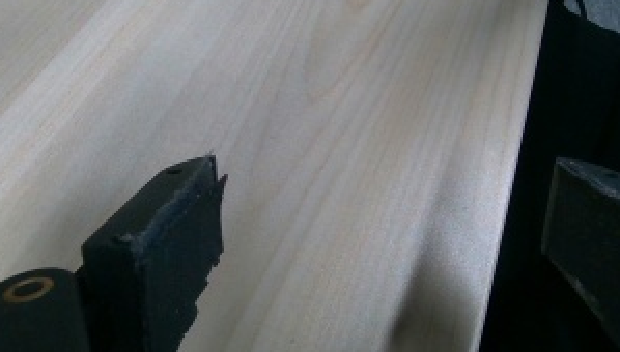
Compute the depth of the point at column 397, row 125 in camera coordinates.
14.1 centimeters

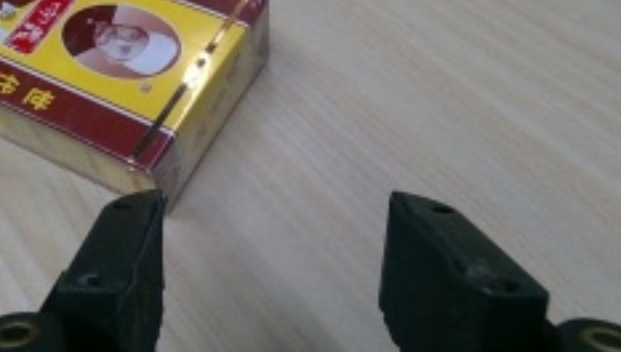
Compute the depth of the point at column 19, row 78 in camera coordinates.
13.5 centimeters

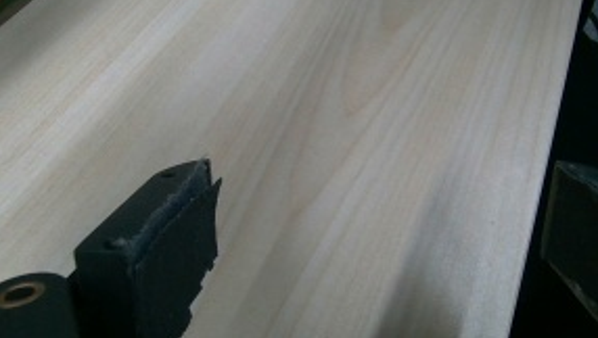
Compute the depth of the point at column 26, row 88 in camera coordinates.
15.0 centimeters

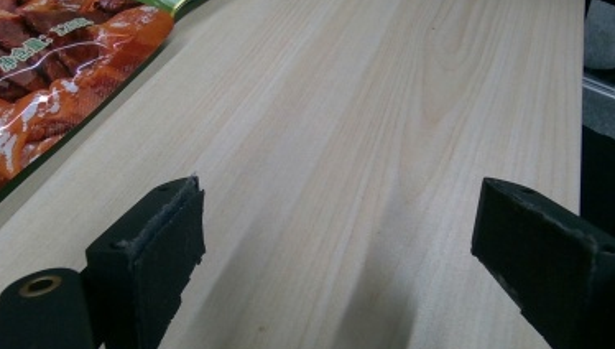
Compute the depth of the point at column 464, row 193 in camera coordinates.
14.2 centimeters

